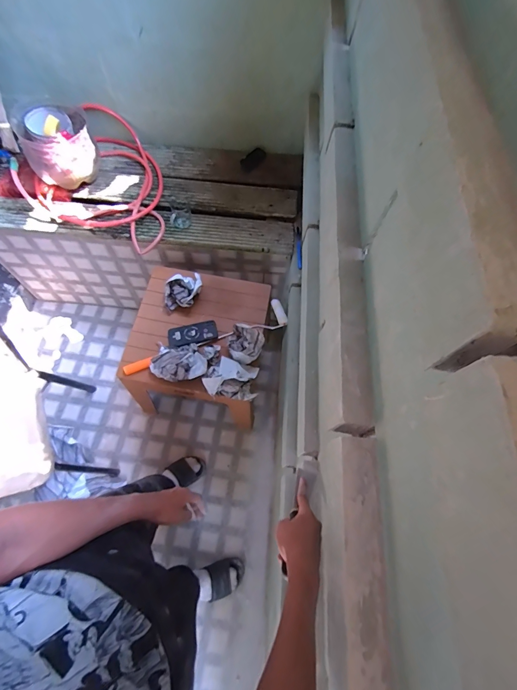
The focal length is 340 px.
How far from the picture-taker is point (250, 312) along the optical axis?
49.15 inches

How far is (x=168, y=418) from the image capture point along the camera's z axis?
153.7 cm

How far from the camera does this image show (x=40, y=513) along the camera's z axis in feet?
1.399

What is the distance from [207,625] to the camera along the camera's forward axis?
4.173 ft

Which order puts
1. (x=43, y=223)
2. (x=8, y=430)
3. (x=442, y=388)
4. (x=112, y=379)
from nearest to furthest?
(x=442, y=388), (x=8, y=430), (x=43, y=223), (x=112, y=379)

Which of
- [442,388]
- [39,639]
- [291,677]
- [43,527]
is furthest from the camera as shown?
[43,527]

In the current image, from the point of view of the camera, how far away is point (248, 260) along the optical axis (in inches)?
53.08

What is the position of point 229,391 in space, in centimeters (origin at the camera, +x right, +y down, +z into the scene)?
(-9.2, 14.6, 106.2)

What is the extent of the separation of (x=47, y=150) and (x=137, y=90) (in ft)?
1.425

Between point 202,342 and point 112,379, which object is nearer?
point 202,342

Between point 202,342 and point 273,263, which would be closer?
point 202,342

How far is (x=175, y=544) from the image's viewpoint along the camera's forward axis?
4.431 ft

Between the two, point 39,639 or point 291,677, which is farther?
point 291,677

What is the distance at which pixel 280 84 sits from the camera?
126.2 centimetres

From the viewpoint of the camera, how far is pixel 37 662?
308mm

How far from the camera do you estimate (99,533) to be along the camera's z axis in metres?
0.509

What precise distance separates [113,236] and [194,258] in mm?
305

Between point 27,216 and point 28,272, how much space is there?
0.316 m

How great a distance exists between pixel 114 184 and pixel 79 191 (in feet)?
0.439

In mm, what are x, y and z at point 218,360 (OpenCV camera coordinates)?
(-135, 52, 1146)

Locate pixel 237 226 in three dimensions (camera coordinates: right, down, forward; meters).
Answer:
(-0.084, -0.459, 1.316)

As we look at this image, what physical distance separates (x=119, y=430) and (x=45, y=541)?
113.9cm

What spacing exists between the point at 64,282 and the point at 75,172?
50.4cm
